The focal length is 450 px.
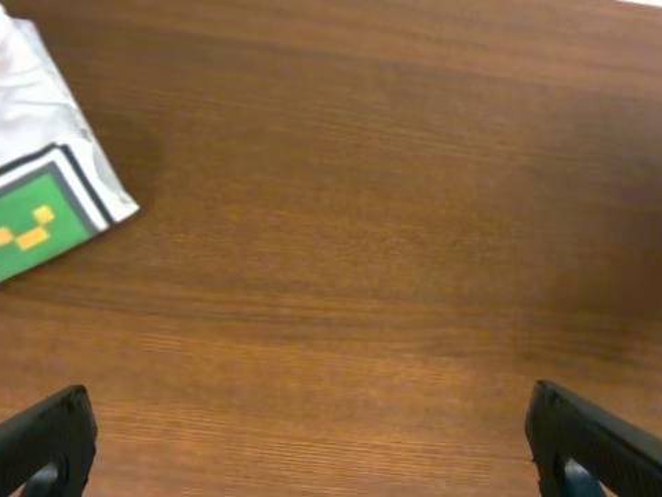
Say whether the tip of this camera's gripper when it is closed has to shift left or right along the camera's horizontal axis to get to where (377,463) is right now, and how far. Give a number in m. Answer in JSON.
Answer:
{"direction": "right", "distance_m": 0.033}

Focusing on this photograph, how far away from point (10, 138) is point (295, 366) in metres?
0.239

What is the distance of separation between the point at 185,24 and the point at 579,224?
15.42 inches

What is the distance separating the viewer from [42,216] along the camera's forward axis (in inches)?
10.57

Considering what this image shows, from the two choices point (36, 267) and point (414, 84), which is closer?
point (36, 267)

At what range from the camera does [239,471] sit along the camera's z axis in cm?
26.4

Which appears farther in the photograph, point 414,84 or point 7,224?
point 414,84

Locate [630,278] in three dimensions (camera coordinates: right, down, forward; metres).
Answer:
(0.239, 0.024, 0.363)

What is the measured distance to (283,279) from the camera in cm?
31.9

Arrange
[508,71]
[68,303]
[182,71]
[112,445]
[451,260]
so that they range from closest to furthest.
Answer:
[112,445], [68,303], [451,260], [182,71], [508,71]

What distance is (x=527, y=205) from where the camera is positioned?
378mm

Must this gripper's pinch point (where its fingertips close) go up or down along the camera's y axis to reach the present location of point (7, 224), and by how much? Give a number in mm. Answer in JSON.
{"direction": "up", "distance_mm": 49}

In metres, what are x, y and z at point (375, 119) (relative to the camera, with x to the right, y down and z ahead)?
(0.039, -0.113, 0.394)

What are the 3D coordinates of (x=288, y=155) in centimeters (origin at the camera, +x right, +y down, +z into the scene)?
(-3.5, -7.6, 36.4)

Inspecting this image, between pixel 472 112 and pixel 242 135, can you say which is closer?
pixel 242 135

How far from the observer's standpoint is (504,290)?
13.43 inches

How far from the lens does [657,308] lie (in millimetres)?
353

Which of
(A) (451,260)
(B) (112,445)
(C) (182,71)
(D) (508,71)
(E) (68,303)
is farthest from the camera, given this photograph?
(D) (508,71)

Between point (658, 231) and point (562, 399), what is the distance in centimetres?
38.4

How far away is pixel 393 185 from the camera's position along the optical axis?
367mm

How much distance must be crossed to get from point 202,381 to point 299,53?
302 mm

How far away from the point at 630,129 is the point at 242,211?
37.6cm

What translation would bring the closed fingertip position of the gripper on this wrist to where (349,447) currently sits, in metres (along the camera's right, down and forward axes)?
(0.016, 0.090, 0.184)

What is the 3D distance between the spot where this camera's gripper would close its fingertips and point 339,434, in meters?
0.204

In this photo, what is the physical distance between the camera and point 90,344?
28.0cm

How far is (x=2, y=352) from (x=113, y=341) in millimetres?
67

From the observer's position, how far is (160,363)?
282mm
